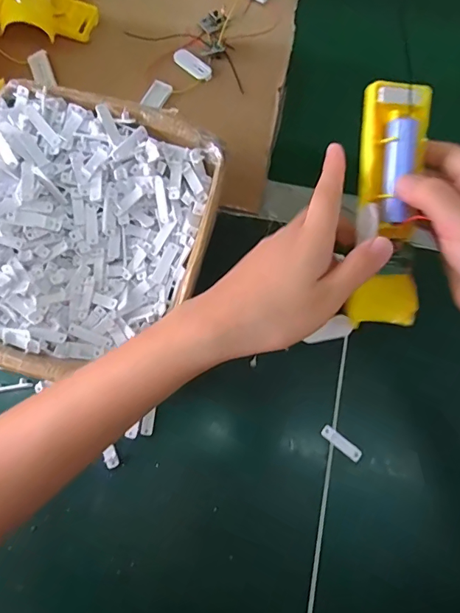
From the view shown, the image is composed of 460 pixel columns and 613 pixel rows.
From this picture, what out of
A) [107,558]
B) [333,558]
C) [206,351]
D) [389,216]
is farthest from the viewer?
[333,558]

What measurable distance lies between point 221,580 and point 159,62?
1.656 feet

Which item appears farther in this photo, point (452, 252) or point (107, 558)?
point (107, 558)

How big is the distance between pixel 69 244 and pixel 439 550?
0.451m

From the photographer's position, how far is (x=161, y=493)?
1.202ft

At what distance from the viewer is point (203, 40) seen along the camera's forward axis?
48.3 cm

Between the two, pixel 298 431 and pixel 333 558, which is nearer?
pixel 298 431

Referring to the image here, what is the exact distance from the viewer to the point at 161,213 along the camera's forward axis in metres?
0.374

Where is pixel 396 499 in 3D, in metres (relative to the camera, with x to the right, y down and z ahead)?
(0.177, 0.205, 0.459)

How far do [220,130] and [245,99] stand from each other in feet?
0.146

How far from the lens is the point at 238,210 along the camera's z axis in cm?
42.2

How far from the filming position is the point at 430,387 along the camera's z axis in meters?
0.454

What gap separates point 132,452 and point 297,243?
234 mm

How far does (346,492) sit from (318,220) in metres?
0.349

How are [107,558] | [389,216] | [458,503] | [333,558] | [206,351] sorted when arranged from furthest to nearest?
[333,558] → [458,503] → [107,558] → [389,216] → [206,351]

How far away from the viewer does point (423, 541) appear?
0.433 m

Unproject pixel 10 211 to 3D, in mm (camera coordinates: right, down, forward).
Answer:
(-176, -77, 347)

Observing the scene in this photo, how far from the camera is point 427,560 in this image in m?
0.426

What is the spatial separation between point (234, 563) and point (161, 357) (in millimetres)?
209

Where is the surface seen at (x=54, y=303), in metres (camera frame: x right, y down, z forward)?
(-0.144, -0.002, 0.356)

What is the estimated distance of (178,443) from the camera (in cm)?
37.8

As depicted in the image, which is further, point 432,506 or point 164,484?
point 432,506

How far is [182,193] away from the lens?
367mm
